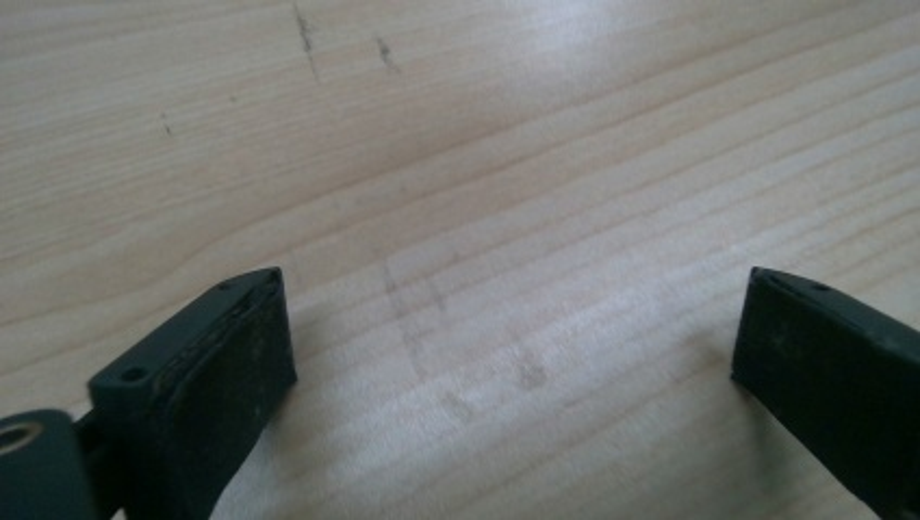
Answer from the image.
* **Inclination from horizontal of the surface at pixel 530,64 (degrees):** 0°
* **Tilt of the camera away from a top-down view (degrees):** 26°
